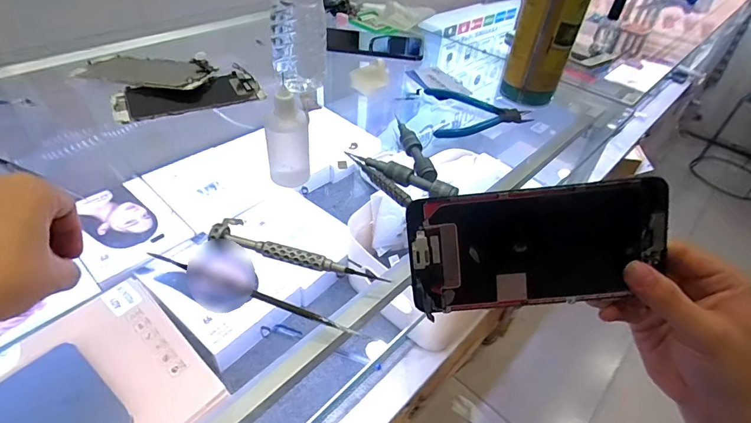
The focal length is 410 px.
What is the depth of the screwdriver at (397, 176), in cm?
36.1
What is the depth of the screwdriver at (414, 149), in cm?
39.2
